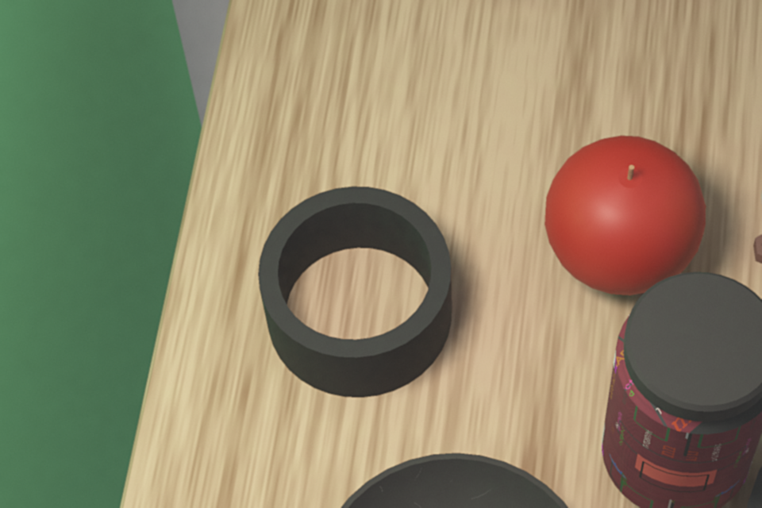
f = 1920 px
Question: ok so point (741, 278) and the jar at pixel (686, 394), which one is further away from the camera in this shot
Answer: Point (741, 278)

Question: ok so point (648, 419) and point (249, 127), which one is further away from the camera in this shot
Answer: Point (249, 127)

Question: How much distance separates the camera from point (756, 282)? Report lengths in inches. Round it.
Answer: About 39 inches

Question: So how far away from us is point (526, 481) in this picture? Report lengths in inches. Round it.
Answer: About 36 inches

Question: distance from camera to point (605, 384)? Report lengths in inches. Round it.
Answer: About 38 inches

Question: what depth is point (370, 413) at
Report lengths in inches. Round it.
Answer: About 38 inches

